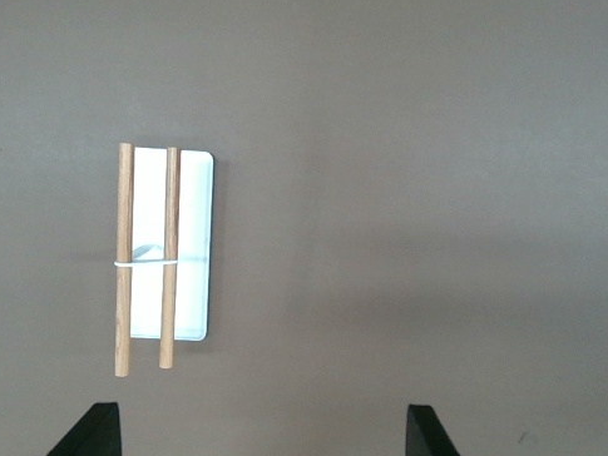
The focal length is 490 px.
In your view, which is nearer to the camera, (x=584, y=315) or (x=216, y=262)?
(x=216, y=262)

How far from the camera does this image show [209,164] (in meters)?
0.601

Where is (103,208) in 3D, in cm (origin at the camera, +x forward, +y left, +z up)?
(60.5, 25.2, 2.4)

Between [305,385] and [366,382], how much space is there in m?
0.083

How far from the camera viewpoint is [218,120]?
0.607 meters

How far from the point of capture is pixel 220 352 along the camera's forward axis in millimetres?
629

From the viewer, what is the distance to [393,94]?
2.035ft

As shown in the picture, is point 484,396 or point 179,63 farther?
point 484,396

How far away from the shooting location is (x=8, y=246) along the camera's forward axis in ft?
1.967

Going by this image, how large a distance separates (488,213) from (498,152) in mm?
80

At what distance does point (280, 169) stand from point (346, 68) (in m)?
0.150

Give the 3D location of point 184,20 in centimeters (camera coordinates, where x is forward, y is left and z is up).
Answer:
(59.6, 14.5, 25.1)

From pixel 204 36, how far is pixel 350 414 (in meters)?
0.521

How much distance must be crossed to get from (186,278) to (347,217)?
22.0 centimetres

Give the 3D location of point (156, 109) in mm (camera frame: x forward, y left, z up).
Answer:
(601, 182, 146)

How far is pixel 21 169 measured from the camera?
59.4 cm

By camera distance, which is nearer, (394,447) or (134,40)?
(134,40)

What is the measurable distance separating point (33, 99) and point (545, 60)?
0.642 m

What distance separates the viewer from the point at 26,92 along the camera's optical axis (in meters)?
0.588

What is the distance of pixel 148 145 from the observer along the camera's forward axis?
0.603 m

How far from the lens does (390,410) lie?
652mm
